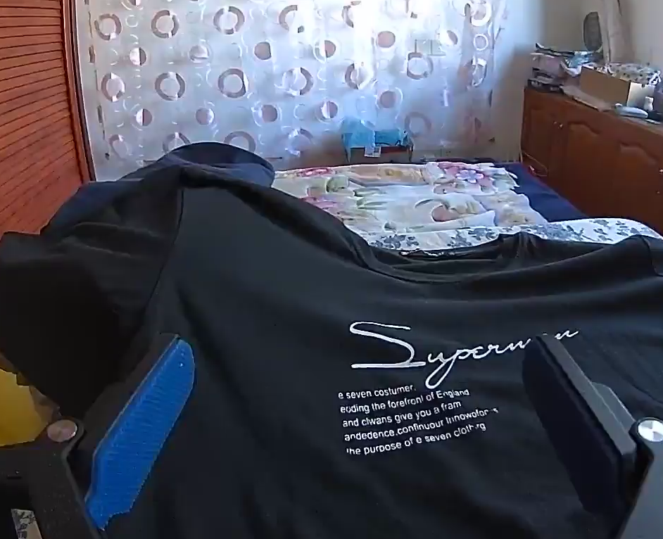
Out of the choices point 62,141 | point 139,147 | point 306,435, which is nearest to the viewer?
point 306,435

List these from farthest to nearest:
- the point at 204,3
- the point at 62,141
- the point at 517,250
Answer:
the point at 204,3
the point at 62,141
the point at 517,250

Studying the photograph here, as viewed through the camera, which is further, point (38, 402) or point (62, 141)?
point (62, 141)

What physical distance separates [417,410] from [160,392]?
0.186m

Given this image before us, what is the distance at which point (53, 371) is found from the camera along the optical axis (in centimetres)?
24.2

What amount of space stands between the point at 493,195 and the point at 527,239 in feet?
2.900

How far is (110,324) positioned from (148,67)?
195.0 cm

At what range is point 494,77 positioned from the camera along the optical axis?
1.919 meters

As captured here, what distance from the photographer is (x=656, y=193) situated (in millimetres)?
1229

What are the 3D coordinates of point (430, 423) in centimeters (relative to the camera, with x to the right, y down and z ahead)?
(5.8, 9.3, 24.6)

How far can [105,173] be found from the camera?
1.971 m

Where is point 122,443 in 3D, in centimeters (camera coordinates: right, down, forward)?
(-4.5, 3.8, 8.1)

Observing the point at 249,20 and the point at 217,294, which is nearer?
the point at 217,294

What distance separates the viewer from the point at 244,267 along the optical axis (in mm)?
294

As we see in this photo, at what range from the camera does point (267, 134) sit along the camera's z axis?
1.973 metres

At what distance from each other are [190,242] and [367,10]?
1861 millimetres

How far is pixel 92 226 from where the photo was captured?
274 mm

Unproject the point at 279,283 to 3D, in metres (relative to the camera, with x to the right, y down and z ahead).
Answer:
(-0.036, 0.010, 0.301)

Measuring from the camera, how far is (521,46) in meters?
1.847

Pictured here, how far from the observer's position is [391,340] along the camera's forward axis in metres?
0.300

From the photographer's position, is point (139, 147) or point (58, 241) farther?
point (139, 147)

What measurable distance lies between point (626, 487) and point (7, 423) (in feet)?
1.525

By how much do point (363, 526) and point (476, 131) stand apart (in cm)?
216.0
